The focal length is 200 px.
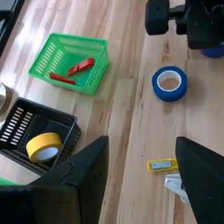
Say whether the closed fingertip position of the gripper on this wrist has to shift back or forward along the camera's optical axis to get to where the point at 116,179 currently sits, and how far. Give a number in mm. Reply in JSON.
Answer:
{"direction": "forward", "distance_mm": 237}

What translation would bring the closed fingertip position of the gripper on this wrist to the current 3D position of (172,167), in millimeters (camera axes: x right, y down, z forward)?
(81, 68, 208)

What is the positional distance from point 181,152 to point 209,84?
30.6 centimetres

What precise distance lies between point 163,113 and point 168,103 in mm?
23

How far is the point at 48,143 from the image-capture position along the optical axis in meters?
0.356

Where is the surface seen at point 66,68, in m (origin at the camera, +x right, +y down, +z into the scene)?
(-0.107, -0.102, 0.484)

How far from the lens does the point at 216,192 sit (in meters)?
0.065

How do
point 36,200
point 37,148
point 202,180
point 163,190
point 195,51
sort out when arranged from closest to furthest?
point 36,200
point 202,180
point 163,190
point 37,148
point 195,51

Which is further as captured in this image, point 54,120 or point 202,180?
point 54,120

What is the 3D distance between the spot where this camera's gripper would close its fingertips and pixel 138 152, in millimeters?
249

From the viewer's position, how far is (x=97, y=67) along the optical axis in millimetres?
406

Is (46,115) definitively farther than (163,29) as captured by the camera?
Yes

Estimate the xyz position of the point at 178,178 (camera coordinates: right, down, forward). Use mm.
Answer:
(103, 103, 303)

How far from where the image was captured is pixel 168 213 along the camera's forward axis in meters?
0.300

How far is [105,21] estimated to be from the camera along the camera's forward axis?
51.7cm

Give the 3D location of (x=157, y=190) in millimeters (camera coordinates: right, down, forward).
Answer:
(74, 126, 317)

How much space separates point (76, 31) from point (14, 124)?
0.920ft

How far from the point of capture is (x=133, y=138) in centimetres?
36.3

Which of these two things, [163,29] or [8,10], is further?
[8,10]

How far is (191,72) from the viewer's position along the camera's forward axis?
1.239ft

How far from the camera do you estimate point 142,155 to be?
1.136 ft

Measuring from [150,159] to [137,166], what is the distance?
0.080ft

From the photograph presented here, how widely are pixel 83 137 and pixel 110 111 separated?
2.85 inches

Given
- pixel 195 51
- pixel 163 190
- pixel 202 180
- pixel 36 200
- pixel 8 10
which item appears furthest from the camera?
pixel 8 10

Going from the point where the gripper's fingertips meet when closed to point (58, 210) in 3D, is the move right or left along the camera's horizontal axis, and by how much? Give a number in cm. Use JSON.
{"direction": "left", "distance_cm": 2.9}

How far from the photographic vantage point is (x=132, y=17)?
49.1cm

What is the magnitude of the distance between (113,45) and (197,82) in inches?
8.36
